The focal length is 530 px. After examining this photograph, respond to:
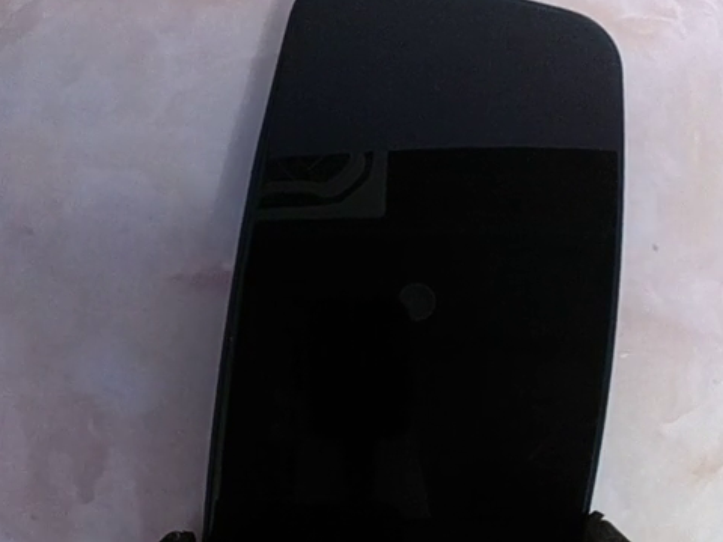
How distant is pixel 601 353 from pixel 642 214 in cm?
4.4

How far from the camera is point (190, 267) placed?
0.327ft

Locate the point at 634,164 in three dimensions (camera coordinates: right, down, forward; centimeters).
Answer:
(7.0, -2.8, 12.2)

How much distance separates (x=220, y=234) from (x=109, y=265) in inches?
0.91

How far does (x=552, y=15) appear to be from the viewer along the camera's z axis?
11.1 cm

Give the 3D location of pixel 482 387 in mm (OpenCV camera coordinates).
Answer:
(23, 22, 96)

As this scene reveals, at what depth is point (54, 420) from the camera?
0.300 ft

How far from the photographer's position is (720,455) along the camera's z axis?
0.406ft

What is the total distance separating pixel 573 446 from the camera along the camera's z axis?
9.7 cm

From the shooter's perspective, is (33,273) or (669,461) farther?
(669,461)

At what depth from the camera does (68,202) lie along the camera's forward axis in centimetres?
9.5

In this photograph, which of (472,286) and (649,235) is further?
(649,235)

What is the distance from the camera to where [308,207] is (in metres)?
0.098

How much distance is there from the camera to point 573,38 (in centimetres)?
11.0

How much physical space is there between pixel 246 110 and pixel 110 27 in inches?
1.47

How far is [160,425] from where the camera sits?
0.096m

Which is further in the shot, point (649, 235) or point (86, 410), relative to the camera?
point (649, 235)

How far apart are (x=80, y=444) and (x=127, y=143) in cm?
6.1

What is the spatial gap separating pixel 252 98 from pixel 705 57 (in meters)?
0.136

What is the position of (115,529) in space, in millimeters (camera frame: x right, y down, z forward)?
(-51, 52, 92)
